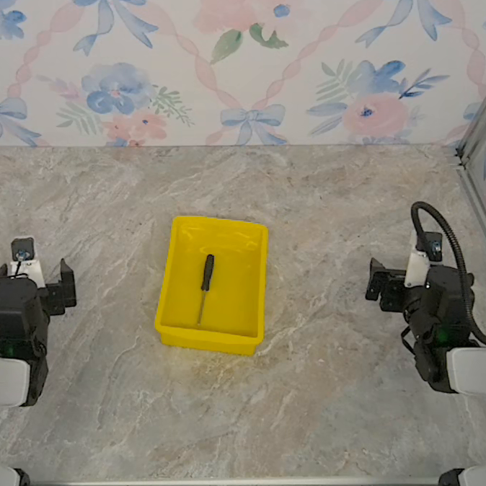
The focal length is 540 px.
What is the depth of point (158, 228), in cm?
109.3
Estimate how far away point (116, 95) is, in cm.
115.5
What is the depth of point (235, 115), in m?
1.193
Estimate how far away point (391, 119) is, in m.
1.201
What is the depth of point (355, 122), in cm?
120.3
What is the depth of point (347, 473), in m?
0.810
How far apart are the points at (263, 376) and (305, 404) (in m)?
0.079
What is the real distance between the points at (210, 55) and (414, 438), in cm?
76.8
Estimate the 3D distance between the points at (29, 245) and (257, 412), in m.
0.448
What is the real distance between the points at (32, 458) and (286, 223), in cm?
63.0
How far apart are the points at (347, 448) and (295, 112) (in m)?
0.676
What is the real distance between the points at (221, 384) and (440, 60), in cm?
76.6
